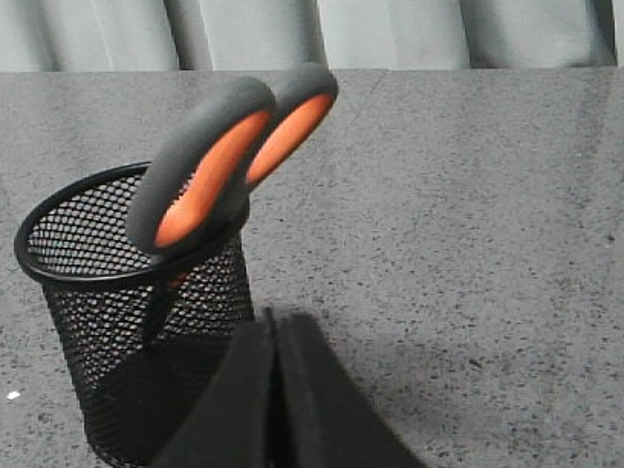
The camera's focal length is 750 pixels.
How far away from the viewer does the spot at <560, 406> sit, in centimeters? 31
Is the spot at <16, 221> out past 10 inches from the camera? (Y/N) Y
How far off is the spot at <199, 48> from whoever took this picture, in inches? 29
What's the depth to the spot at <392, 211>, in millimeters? 453
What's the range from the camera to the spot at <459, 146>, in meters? 0.52
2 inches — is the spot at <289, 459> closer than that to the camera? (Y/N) N
